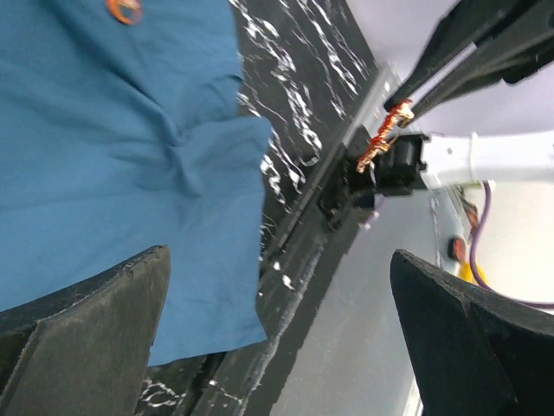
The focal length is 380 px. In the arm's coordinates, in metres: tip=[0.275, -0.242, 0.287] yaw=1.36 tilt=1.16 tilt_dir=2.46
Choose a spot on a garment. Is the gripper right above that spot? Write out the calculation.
Garment: at (93, 149)
Going straight down, the gripper lands at: (65, 247)
Offset right in the picture ≈ 0.018 m
Offset up in the picture ≈ 0.093 m
Picture right, in the arm's axes = (cos(yaw), sin(yaw)) = (cos(1.36), sin(1.36)) = (0.209, 0.978)
Picture up, in the arm's axes = (-sin(yaw), cos(yaw)) = (-0.978, 0.209)
Move = offset right × picture right + offset up × picture up = 0.018 × (0.209, 0.978) + 0.093 × (-0.978, 0.209) = (-0.087, 0.037) m
Target = tip + move = (0.275, -0.242) + (-0.087, 0.037) = (0.188, -0.205) m
Distance to move = √((-0.087)² + 0.037²) = 0.095 m
Lined up (within 0.02 m)? 0.095 ≥ 0.02, so no
